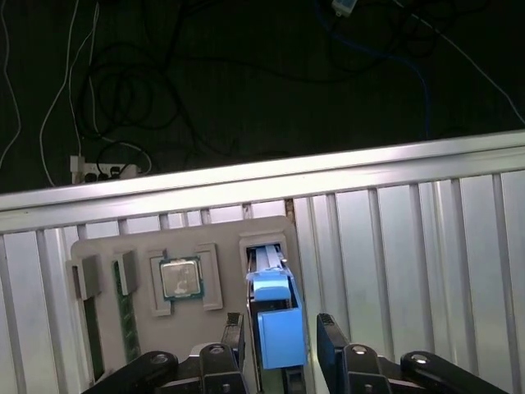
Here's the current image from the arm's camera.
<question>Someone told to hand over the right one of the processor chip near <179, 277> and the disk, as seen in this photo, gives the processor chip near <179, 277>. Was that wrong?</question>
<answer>yes</answer>
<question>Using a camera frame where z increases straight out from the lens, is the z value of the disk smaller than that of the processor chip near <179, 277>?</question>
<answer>yes</answer>
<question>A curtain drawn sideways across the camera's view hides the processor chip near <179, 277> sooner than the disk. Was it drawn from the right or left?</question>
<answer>left</answer>
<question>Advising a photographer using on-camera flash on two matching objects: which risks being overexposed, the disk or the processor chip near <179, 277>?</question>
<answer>the disk</answer>
